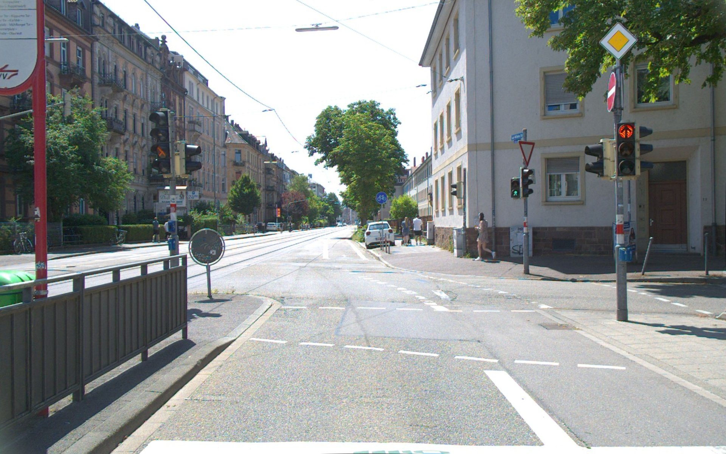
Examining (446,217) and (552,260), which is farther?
(446,217)

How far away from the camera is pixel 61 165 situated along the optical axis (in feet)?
112

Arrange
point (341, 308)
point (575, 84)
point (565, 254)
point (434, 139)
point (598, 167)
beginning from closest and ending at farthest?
point (598, 167), point (341, 308), point (575, 84), point (565, 254), point (434, 139)

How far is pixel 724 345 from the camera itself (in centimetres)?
762

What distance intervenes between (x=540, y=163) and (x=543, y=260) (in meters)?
3.68

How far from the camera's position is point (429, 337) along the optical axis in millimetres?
8468

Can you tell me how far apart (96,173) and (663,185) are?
30.7 meters

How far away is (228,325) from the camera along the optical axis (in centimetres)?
900

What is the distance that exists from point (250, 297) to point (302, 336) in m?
3.65

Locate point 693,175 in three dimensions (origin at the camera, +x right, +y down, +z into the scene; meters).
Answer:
(10.99, -1.55, 20.67)

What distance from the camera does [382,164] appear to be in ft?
168

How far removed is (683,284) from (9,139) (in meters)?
36.6

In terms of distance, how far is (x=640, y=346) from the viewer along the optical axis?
306 inches

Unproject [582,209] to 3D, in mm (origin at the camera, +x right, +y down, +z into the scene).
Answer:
(7680, -459, 21924)

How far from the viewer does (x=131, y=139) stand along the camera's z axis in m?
58.2

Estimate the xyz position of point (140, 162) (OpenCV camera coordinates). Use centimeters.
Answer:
(-2263, -571, 6048)

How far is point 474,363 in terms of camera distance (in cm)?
688

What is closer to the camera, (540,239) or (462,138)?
(540,239)

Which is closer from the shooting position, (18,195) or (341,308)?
(341,308)

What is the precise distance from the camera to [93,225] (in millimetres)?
46092

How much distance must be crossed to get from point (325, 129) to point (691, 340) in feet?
178

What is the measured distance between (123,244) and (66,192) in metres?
7.45

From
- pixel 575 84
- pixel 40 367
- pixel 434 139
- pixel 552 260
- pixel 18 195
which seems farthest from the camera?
pixel 18 195
